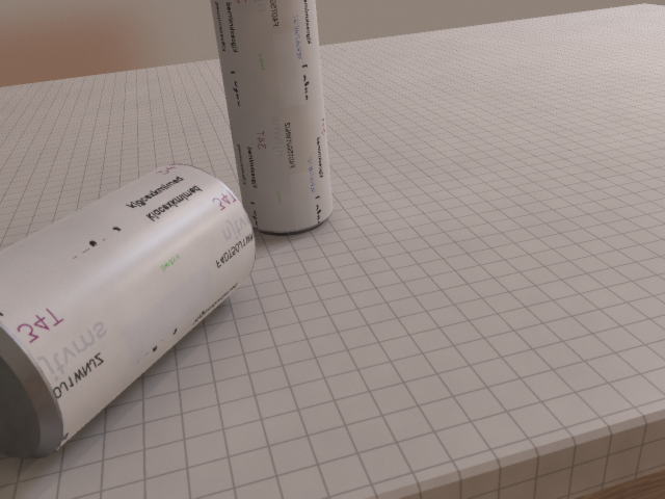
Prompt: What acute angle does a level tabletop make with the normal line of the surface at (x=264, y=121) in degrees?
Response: ~0 deg

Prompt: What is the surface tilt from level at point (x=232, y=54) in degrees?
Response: ~90 deg

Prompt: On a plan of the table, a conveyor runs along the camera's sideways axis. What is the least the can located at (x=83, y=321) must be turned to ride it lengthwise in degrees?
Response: ~64 deg

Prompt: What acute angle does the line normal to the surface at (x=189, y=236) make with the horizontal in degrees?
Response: ~33 deg

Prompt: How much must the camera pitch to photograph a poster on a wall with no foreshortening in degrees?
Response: ~27 deg

